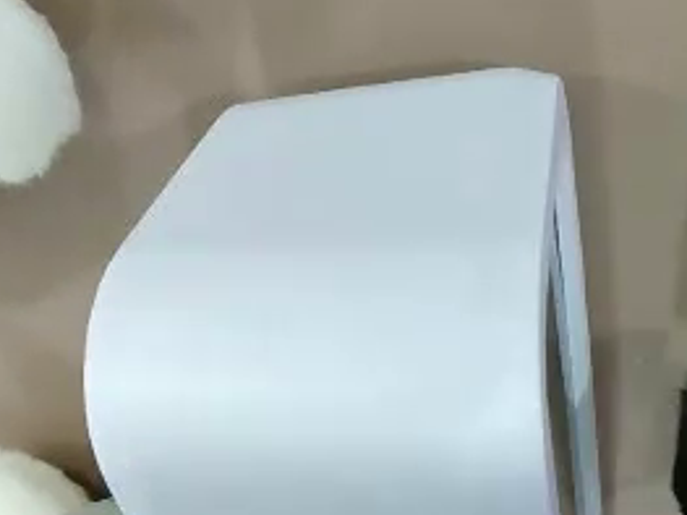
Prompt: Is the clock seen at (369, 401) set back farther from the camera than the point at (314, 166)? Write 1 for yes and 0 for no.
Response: 0

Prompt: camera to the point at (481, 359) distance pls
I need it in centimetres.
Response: Roughly 8.4 centimetres from the viewpoint.

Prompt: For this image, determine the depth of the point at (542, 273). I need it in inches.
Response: Looks like 3.5 inches.

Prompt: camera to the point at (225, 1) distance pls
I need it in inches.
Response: Estimated at 5.4 inches.

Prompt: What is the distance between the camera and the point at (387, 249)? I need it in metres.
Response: The point at (387, 249) sits about 0.093 metres away.

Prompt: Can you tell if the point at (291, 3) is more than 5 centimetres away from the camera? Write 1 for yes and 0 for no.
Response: 1

